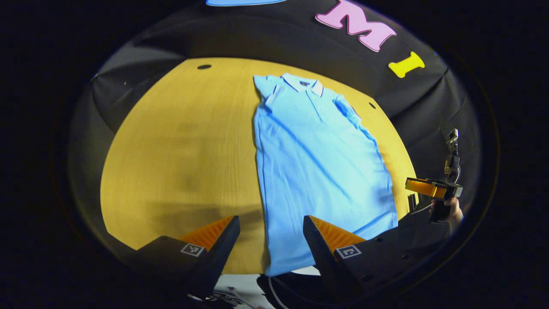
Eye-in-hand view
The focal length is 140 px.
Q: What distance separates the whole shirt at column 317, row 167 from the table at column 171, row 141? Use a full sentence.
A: The actual distance between the whole shirt at column 317, row 167 and the table at column 171, row 141 is close to 28 cm.
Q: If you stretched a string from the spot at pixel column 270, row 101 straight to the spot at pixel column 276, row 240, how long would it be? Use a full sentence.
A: Measured point to point, the spot at pixel column 270, row 101 and the spot at pixel column 276, row 240 are 32 cm apart.
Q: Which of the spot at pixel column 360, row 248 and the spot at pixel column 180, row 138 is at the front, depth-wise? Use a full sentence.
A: Of the spot at pixel column 360, row 248 and the spot at pixel column 180, row 138, the camera is closer to the spot at pixel column 360, row 248.
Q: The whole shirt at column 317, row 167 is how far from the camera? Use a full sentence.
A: Along the camera's viewing axis, the whole shirt at column 317, row 167 is 25 cm out.
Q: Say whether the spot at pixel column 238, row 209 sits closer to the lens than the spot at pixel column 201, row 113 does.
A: Yes
